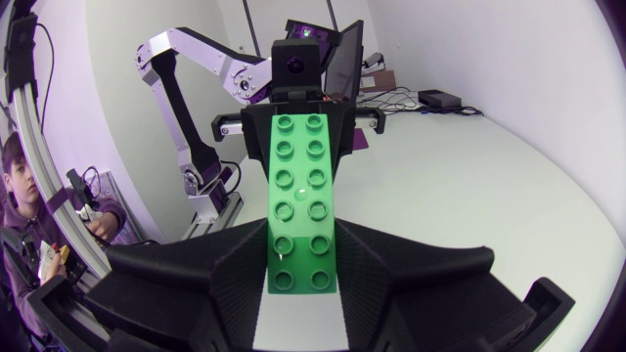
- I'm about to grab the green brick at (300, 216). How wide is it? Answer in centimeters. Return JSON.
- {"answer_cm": 3.0}
